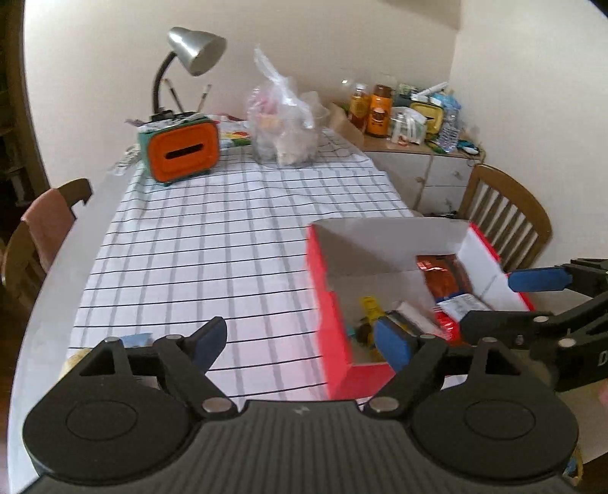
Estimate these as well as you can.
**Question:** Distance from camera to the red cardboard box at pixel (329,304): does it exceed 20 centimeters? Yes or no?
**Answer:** Yes

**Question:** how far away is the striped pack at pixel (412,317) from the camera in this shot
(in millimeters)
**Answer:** ~367 millimeters

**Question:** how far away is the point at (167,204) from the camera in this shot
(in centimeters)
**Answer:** ~57.8 centimeters

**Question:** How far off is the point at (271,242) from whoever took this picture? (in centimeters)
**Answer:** ~50.3 centimeters

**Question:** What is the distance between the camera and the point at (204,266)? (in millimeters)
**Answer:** ~448 millimeters

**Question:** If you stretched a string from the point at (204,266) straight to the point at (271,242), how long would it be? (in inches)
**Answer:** ~5.0 inches

